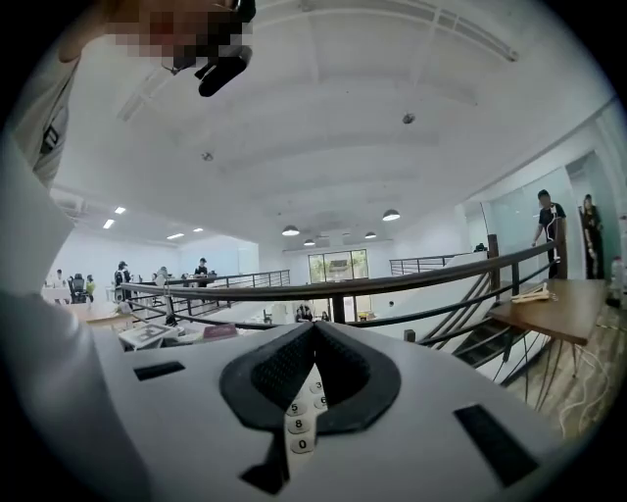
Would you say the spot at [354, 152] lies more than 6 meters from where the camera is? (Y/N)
N
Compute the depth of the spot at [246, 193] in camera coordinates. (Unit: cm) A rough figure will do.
~427 centimeters
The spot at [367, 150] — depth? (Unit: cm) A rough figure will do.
~305 centimeters
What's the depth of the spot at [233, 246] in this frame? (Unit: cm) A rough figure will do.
~568 centimeters
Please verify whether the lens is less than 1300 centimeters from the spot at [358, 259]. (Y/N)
Y
